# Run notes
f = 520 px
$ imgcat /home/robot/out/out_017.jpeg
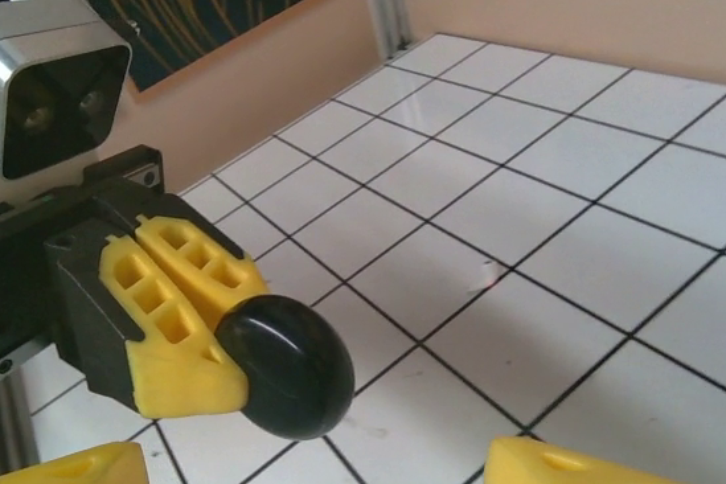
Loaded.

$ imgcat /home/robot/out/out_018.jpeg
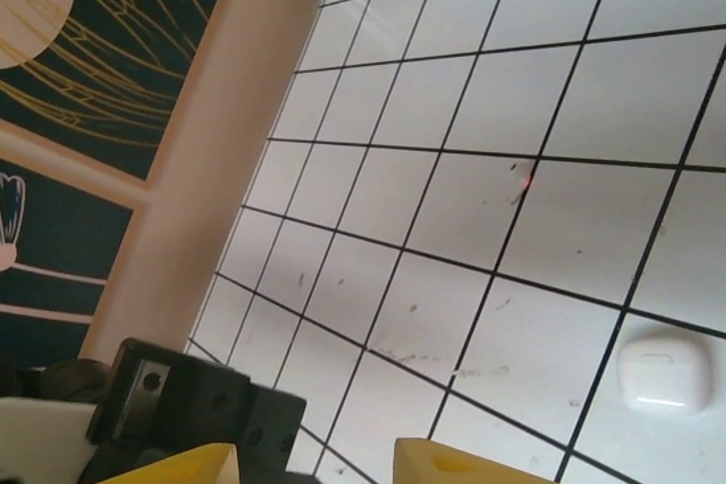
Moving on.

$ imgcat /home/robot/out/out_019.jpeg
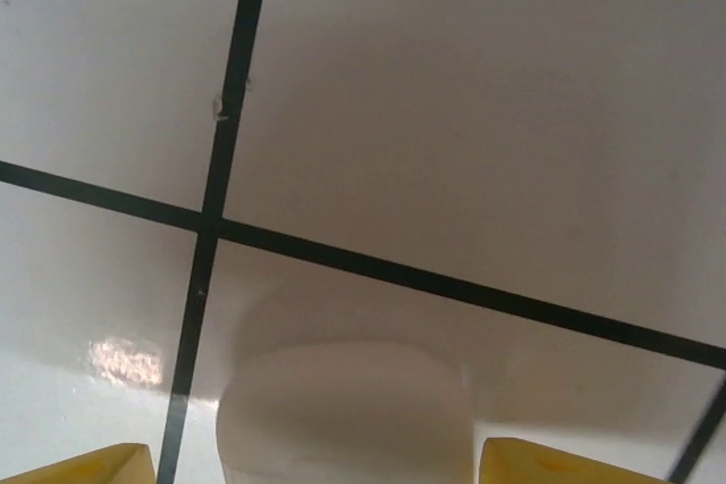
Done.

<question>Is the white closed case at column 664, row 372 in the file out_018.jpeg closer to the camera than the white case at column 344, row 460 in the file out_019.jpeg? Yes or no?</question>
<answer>no</answer>
